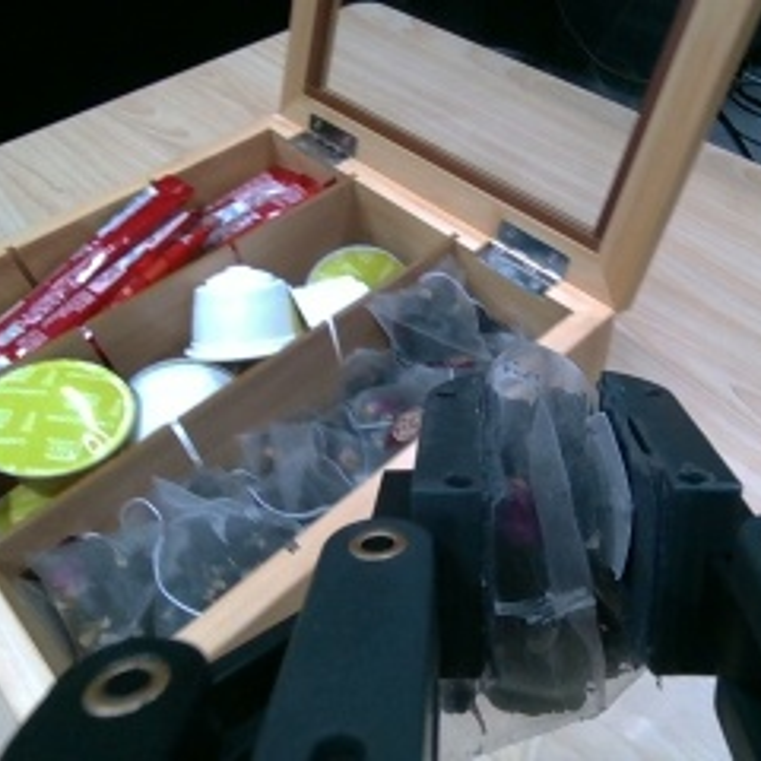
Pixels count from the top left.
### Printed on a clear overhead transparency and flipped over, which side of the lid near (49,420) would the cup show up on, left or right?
left

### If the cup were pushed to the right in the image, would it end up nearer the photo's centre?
yes

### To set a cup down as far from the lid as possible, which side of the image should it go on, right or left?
right

